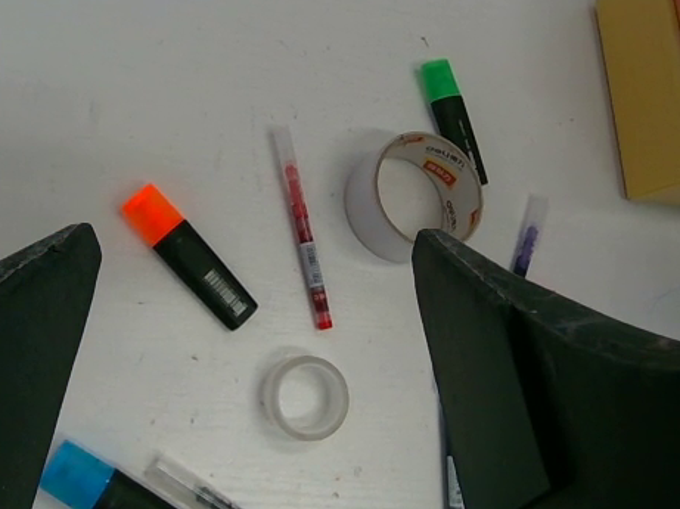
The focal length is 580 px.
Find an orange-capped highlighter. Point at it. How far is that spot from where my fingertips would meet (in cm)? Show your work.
Where the fingertips would meet: at (252, 240), depth ≈ 14.9 cm
Orange-capped highlighter: at (148, 210), depth ≈ 35.9 cm
Ahead = object depth − fingertip depth = 35.9 − 14.9 = 21.0 cm
Right of the fingertips ≈ -7.2 cm
Down from the fingertips ≈ 0.5 cm
Total distance = √(ahead² + right² + down²) = √(21.0² + (-7.2)² + 0.5²) = 22.2 cm
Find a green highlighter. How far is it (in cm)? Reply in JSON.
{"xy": [447, 104], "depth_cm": 45.0}
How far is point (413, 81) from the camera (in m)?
0.466
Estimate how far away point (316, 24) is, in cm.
45.5
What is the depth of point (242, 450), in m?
0.349
